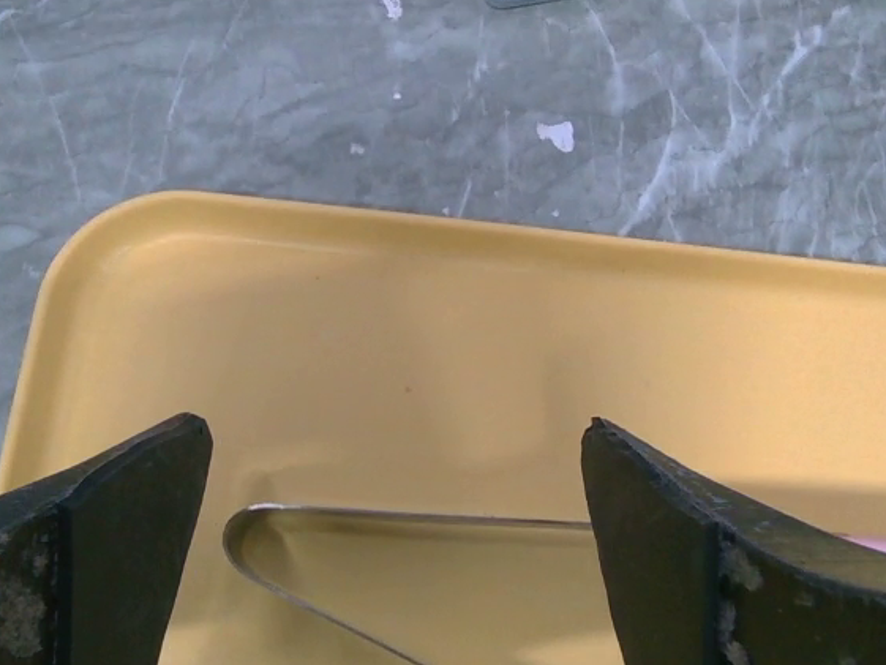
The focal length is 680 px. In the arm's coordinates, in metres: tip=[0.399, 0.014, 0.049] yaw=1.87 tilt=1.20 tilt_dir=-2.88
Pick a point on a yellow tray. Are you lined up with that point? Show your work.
Yellow tray: at (395, 349)
Going straight down, the gripper lands at: (386, 452)
Offset right in the image ~ 0.002 m
Offset up in the image ~ 0.028 m
Image right, in the arm's axes = (cos(yaw), sin(yaw)) = (cos(1.87), sin(1.87)) = (-0.295, 0.956)
Image up, in the arm's axes = (-sin(yaw), cos(yaw)) = (-0.956, -0.295)
Move = offset right * image right + offset up * image up = 0.002 * (-0.295, 0.956) + 0.028 * (-0.956, -0.295) = (-0.027, -0.006) m
Target = tip + move = (0.399, 0.014) + (-0.027, -0.006) = (0.372, 0.008) m
Distance to move = sqrt((-0.027)**2 + (-0.006)**2) = 0.028 m
Lined up (within 0.02 m)? 0.028 >= 0.02, so no
